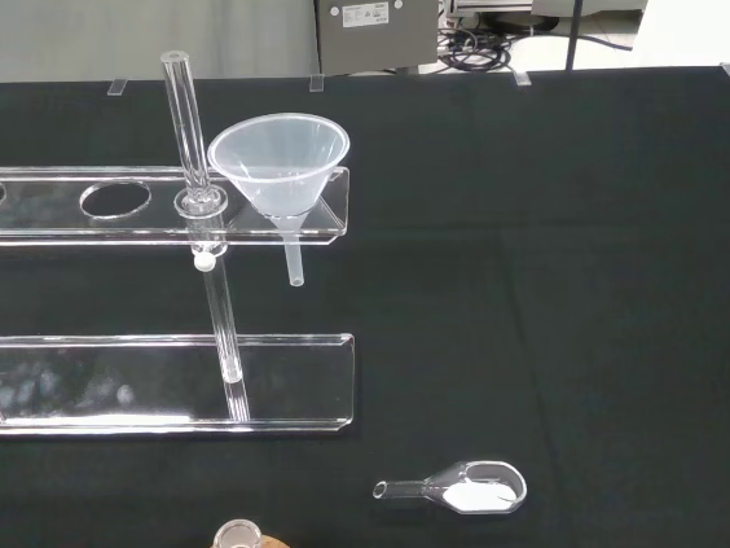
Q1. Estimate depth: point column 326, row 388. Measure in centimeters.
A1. 64.3 centimeters.

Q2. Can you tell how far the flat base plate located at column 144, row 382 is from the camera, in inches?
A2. 25.5 inches.

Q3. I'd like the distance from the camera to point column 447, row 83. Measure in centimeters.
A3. 103.1 centimeters.

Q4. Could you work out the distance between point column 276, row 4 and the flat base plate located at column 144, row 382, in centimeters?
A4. 115.4 centimeters.

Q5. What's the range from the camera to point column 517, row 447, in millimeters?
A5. 599 millimeters.

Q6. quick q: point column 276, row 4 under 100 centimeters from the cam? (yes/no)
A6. No.

